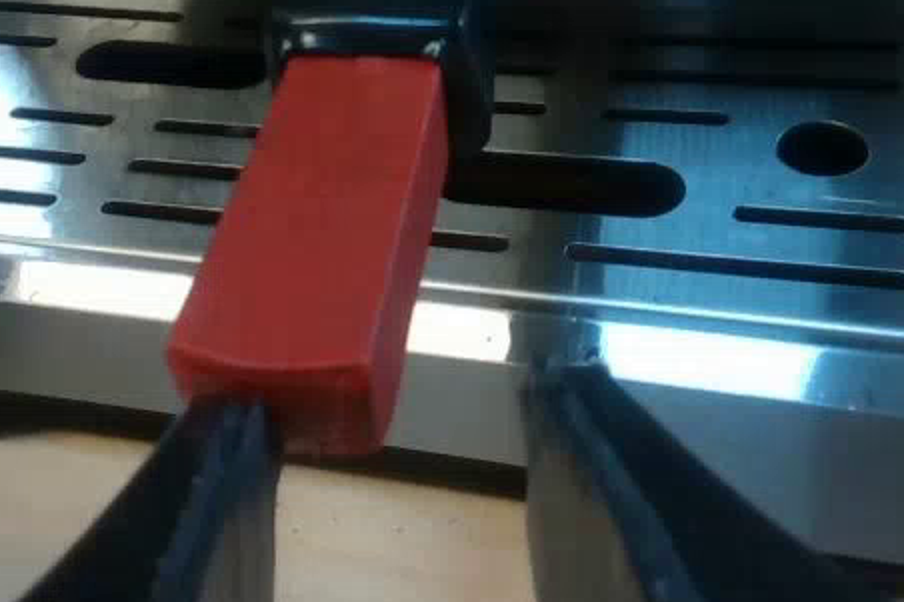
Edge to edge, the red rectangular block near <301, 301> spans 2.3 cm.
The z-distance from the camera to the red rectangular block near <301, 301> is 12.2 cm.
